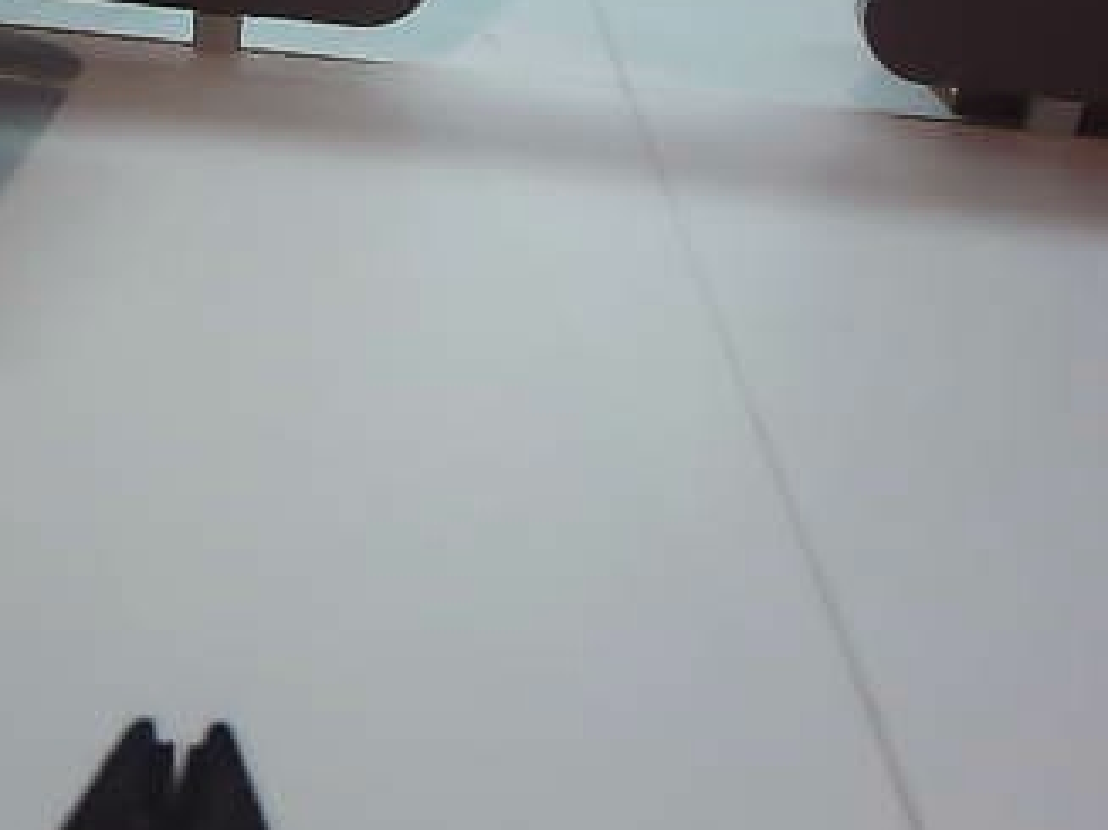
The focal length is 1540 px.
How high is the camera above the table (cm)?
25.0
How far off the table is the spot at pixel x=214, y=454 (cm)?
0.0
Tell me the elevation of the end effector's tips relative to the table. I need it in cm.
17.6
